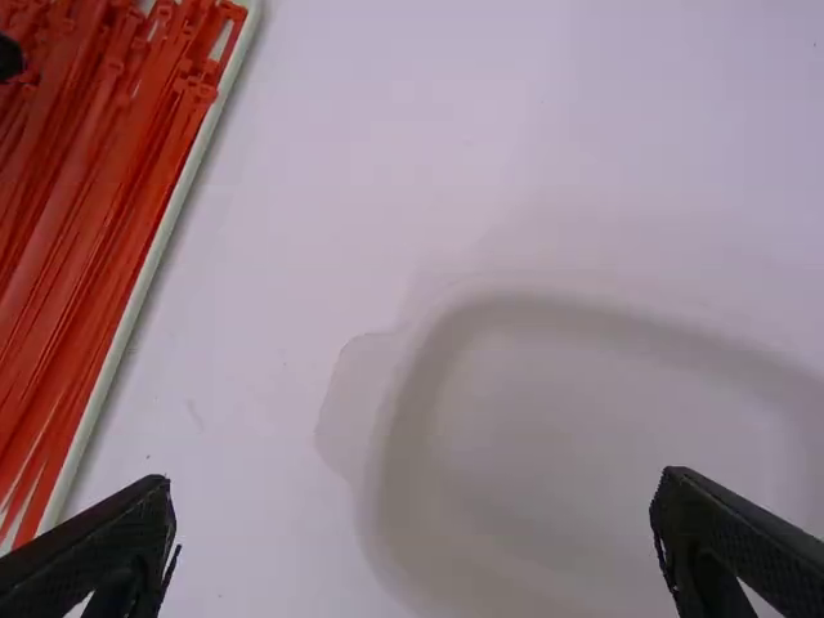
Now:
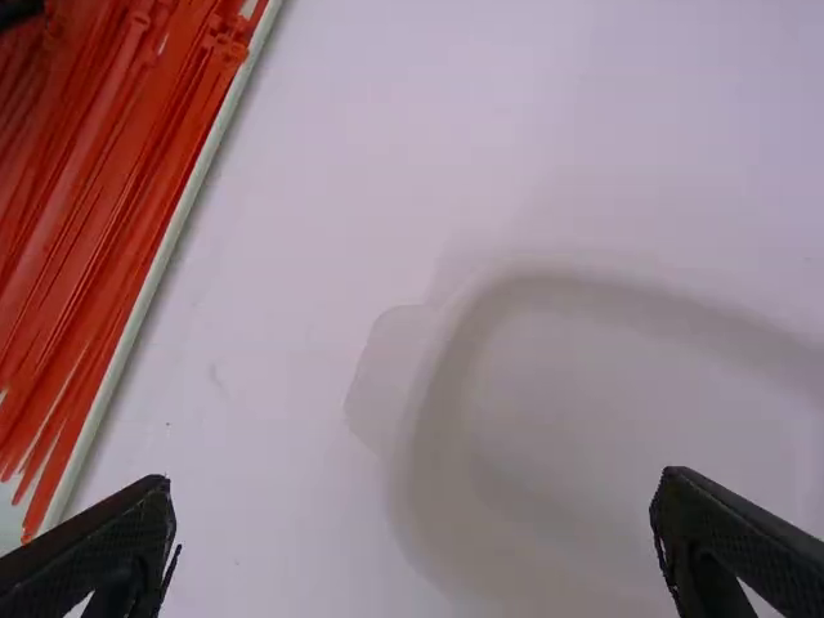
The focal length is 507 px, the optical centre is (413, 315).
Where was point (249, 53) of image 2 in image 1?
[219, 92]
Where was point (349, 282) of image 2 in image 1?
[322, 314]
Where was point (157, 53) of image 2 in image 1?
[131, 96]
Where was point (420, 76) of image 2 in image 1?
[385, 109]
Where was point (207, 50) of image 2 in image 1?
[179, 93]
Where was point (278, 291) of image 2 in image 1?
[253, 325]
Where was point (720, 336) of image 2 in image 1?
[688, 354]
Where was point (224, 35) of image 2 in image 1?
[195, 77]
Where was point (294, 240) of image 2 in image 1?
[267, 274]
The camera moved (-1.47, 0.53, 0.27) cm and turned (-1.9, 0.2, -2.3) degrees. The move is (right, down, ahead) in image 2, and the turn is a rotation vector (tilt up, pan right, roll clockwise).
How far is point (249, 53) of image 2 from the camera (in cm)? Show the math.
Same point in image 1: (219, 92)
Lens distortion: small
With the camera's turn undone = (219, 92) rotated by (1.9, -0.2, 2.3) degrees = (224, 63)
Disparity in x = 224 - 249 = -25 px
Pixels from centre = 224 - 413 = -189 px
Depth = (focal length * move right - pixels from centre * move ahead) / disparity = (507 * (-1.47) - (-189) * 0.27) / (-25) = (-745.29 - (-51.03)) / (-25) = -694.26 / (-25) = 27.8 cm
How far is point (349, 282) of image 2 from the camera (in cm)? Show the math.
Same point in image 1: (322, 314)
Lens distortion: small
With the camera's turn undone = (322, 314) rotated by (1.9, -0.2, 2.3) degrees = (321, 293)
Disparity in x = 321 - 349 = -28 px
Pixels from centre = 321 - 413 = -92 px
Depth = (focal length * move right - pixels from centre * move ahead) / disparity = (507 * (-1.47) - (-92) * 0.27) / (-28) = (-745.29 - (-24.84)) / (-28) = -720.45 / (-28) = 25.7 cm
